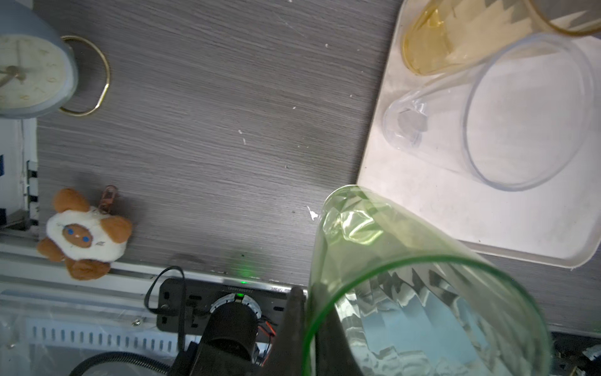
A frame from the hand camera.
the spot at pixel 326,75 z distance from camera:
24.0 centimeters
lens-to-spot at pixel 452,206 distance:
28.4 centimeters
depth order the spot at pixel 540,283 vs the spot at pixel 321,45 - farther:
The spot at pixel 540,283
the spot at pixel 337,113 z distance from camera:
24.9 centimeters
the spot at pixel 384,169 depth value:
26.7 centimeters
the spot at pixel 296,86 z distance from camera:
24.0 centimeters
